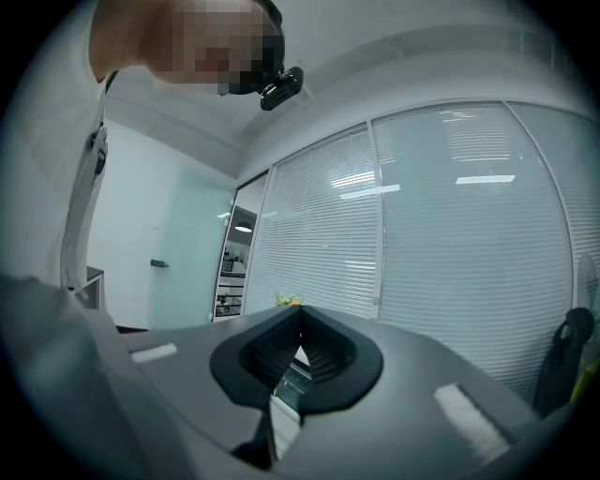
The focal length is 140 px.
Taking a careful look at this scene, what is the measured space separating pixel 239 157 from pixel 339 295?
256.7 cm

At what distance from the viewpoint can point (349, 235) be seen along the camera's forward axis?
76.3 cm

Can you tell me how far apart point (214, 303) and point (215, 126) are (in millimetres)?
2810

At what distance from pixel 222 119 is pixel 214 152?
2.131ft

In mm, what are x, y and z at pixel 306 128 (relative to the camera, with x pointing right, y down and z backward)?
(55, -1148, -1283)

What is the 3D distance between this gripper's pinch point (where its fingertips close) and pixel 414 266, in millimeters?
650

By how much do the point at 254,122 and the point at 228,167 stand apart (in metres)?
0.896

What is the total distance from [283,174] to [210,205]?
121.8cm

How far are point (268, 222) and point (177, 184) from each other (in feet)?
4.791

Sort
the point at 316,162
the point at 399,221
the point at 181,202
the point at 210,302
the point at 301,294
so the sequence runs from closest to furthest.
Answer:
the point at 399,221
the point at 301,294
the point at 316,162
the point at 181,202
the point at 210,302

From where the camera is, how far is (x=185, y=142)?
1.490 metres

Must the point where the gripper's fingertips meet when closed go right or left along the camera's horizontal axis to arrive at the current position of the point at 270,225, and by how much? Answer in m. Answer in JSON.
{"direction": "left", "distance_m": 0.265}

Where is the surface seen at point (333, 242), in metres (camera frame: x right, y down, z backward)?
(0.190, 0.028, -0.817)

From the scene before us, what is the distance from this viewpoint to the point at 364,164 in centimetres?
80.0

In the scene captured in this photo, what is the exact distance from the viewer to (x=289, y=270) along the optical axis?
3.203 feet

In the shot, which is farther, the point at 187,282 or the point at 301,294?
the point at 187,282

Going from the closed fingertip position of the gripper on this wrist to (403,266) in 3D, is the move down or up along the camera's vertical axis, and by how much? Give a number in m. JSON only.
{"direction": "down", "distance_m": 0.077}

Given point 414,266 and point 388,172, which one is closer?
point 414,266

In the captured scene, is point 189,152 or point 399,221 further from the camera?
point 189,152

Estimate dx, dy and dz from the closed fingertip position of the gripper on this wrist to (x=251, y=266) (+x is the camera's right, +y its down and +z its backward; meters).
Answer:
(-0.453, 0.221, -1.165)

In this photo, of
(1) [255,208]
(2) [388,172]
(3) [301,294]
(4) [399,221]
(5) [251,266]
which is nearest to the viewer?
(4) [399,221]

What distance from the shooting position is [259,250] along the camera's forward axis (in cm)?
125.6

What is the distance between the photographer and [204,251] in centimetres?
172.8

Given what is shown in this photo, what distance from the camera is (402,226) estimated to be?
1.923ft

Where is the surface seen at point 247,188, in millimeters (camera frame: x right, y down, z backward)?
(-792, -729, -1990)

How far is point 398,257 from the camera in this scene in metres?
0.568

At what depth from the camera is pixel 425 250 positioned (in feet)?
1.631
